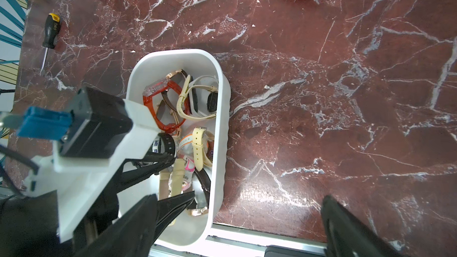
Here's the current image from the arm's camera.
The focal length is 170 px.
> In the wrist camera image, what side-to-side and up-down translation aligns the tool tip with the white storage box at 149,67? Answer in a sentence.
5.6 inches to the left and 0.8 inches up should do it.
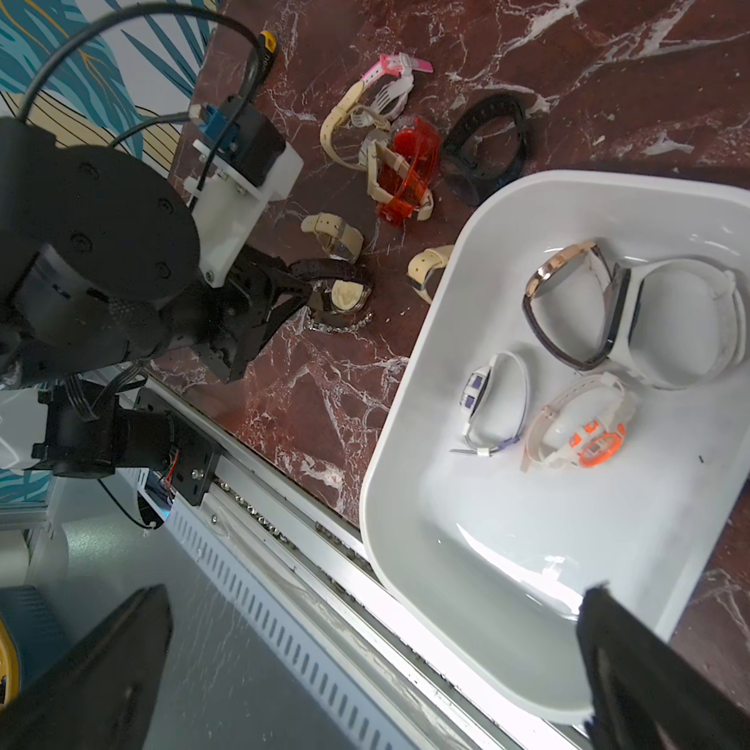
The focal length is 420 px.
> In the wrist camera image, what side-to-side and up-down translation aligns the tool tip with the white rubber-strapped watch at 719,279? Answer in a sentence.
7.3 inches to the right and 1.1 inches up should do it.
